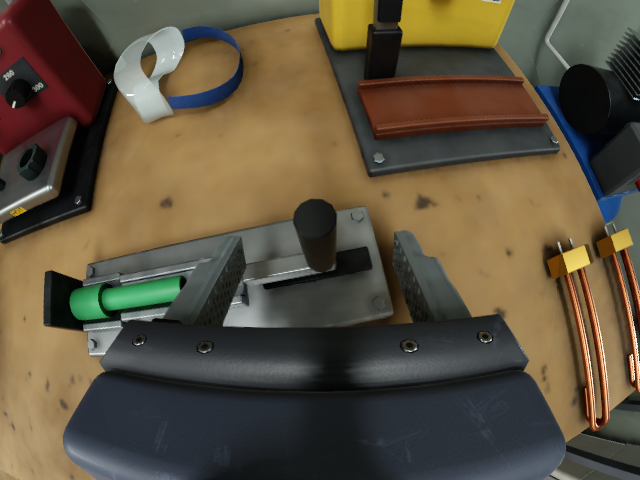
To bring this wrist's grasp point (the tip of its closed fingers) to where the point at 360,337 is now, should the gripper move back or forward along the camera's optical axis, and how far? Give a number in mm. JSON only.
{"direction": "back", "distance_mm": 92}

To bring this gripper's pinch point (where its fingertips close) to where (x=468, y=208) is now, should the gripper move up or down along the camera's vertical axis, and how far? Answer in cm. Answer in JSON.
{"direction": "up", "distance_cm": 3.6}

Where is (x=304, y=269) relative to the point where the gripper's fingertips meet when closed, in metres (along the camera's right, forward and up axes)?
(-0.010, 0.053, -0.016)

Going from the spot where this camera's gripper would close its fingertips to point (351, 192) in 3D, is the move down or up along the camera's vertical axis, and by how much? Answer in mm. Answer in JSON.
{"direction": "up", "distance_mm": 50}

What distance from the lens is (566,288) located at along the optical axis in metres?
0.242

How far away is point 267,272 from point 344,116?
199 mm

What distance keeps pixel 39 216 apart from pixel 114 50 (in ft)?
0.983

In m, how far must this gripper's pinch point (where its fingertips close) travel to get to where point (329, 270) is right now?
0.069

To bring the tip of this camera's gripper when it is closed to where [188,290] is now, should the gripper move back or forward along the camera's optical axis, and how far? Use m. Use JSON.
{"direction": "back", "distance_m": 0.050}

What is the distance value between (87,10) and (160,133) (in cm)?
27.4

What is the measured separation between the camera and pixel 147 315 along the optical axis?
217 millimetres

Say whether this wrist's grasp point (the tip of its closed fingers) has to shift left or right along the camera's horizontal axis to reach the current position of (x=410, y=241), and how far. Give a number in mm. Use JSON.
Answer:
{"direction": "right", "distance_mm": 45}

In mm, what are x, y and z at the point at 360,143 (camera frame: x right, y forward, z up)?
(40, 289, 95)

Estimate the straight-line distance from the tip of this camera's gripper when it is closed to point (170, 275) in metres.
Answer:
0.143

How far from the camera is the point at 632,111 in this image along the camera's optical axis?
1.073 ft

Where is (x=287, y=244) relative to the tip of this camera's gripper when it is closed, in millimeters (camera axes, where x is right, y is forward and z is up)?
(-26, 93, 1)

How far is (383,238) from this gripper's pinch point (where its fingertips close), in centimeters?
12.0

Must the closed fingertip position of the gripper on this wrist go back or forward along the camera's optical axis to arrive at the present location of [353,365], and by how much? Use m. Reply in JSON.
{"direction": "back", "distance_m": 0.100}

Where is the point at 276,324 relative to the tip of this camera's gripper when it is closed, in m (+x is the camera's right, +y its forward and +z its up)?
(-0.034, 0.071, -0.062)

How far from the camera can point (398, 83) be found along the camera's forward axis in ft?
0.963
